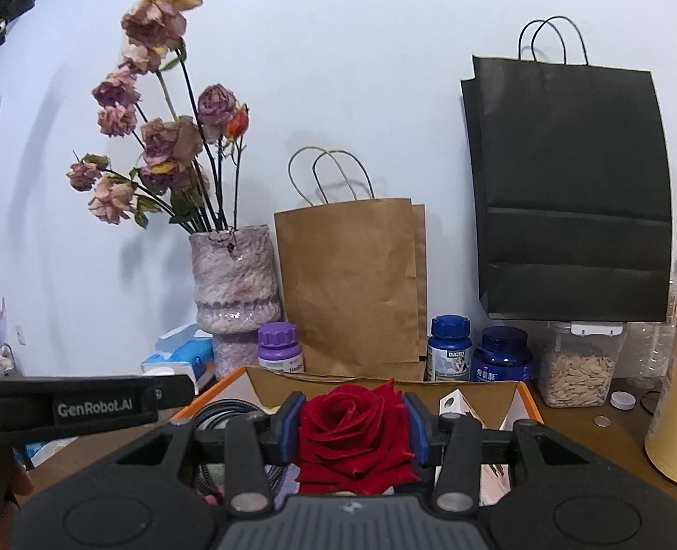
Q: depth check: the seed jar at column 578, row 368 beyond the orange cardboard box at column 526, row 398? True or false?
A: True.
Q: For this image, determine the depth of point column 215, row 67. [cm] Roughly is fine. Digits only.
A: 54
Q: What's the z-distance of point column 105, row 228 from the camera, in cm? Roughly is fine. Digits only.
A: 69
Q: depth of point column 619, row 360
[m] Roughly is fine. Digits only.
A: 0.41
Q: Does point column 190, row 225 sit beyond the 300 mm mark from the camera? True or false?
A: True.
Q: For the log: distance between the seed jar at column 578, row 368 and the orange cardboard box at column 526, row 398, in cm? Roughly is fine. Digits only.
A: 14
